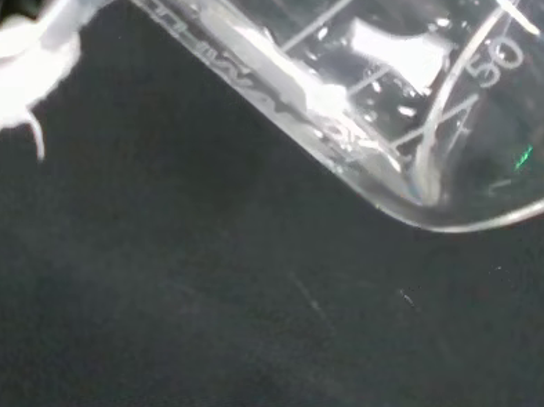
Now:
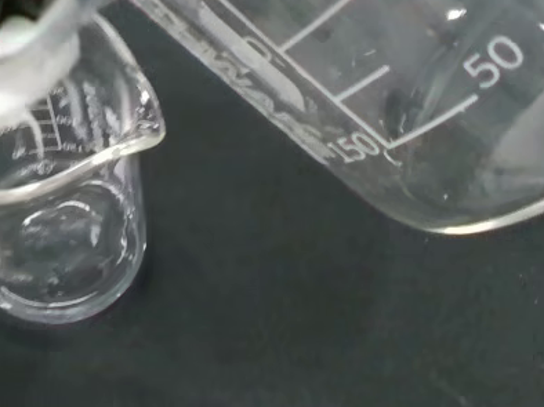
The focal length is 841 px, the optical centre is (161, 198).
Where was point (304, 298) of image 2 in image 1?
[181, 163]
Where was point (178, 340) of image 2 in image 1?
[33, 176]
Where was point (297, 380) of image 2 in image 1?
[157, 250]
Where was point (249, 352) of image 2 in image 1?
[111, 209]
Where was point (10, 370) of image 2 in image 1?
out of view
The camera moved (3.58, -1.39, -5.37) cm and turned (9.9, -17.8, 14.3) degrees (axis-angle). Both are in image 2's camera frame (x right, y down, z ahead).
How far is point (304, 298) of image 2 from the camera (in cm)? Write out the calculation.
Same point in image 1: (181, 163)
Lens distortion: small
Without the rotation = (181, 163) rotated by (-9.9, 17.8, -14.3) degrees = (461, 272)
Disparity in x = 461 - 304 = 157 px
Pixels from centre = 461 - 161 = 300 px
Depth = (focal length * move right - pixels from centre * move ahead) / disparity = (841 * 3.58 - 300 * (-5.37)) / 157 = (3010.78 - (-1611)) / 157 = 4621.78 / 157 = 29.4 cm
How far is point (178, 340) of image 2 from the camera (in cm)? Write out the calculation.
Same point in image 1: (33, 176)
Lens distortion: small
Without the rotation = (33, 176) rotated by (-9.9, 17.8, -14.3) degrees = (311, 322)
Disparity in x = 311 - 178 = 133 px
Pixels from centre = 311 - 161 = 150 px
Depth = (focal length * move right - pixels from centre * move ahead) / disparity = (841 * 3.58 - 150 * (-5.37)) / 133 = (3010.78 - (-805.5)) / 133 = 3816.28 / 133 = 28.7 cm
